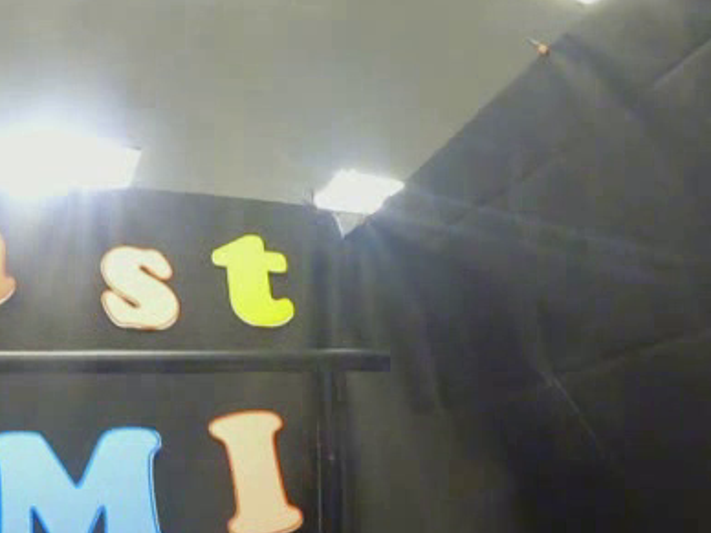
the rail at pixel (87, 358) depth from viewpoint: 36.1 centimetres
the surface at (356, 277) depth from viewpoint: 145.8 centimetres
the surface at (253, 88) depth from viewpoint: 295.8 centimetres
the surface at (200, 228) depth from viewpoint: 145.0 centimetres
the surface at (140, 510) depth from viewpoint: 89.5 centimetres
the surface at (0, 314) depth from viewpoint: 102.0 centimetres
